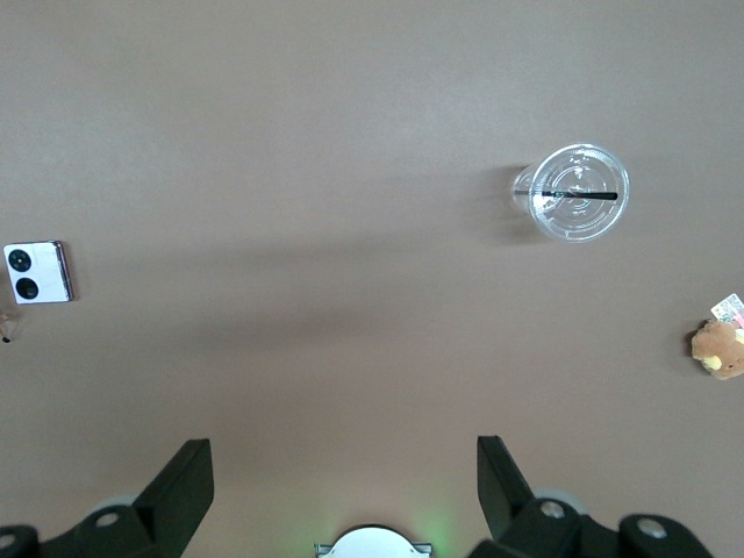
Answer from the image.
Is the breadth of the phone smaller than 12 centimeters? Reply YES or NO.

YES

